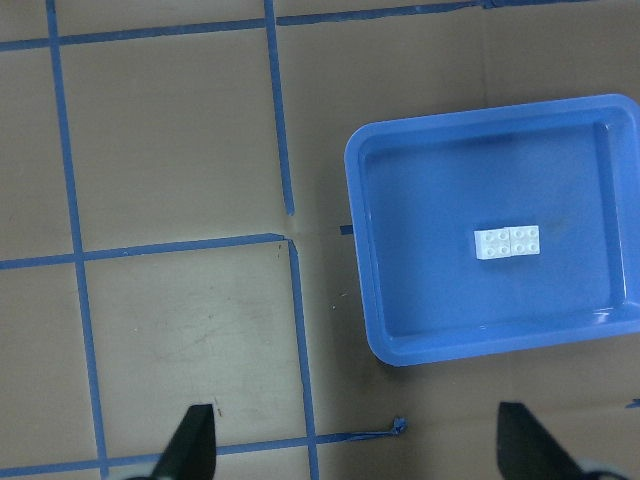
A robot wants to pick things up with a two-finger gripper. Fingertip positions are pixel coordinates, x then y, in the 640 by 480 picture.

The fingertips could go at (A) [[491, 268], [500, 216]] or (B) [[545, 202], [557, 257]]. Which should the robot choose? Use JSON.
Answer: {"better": "A", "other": "misses"}

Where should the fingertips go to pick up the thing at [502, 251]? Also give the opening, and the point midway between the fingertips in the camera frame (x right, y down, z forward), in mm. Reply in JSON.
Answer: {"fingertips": [[501, 218], [506, 264]], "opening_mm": 53, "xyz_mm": [204, 2, 526]}

